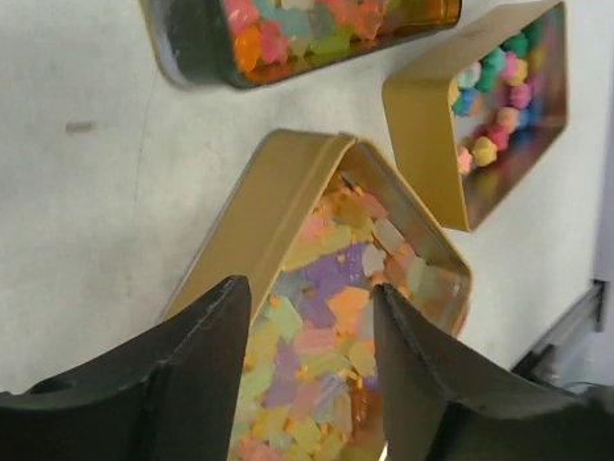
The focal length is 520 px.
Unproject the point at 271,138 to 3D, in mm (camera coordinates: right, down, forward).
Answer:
(-19, -49, 279)

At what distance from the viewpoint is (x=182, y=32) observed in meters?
0.21

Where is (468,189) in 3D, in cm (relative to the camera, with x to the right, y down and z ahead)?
(13.1, -3.3, 41.7)

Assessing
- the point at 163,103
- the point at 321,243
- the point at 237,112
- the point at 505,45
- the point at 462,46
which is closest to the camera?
the point at 163,103

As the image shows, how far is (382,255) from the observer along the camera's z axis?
35.6 centimetres

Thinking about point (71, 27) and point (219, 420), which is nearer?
point (219, 420)

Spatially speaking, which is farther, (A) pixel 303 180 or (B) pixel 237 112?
(B) pixel 237 112

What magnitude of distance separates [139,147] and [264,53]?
7.7cm

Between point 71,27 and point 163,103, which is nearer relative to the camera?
point 71,27

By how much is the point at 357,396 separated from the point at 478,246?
20.6cm

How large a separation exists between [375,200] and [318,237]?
48mm

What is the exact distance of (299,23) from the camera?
26.6 cm

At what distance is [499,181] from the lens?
0.42 metres

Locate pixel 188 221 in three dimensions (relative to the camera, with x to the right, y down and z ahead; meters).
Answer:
(-0.058, -0.005, 0.257)

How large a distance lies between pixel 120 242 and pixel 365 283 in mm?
173

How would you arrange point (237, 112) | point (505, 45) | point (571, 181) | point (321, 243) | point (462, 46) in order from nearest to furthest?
point (237, 112) → point (321, 243) → point (462, 46) → point (505, 45) → point (571, 181)

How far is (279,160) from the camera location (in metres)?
0.26

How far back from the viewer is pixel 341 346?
1.112ft

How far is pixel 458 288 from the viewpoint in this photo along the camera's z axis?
37.2 centimetres

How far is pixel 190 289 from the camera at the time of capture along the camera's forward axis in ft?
0.83

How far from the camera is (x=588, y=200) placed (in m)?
0.69

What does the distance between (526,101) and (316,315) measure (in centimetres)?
29.3

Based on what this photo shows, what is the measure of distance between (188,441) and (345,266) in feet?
0.84
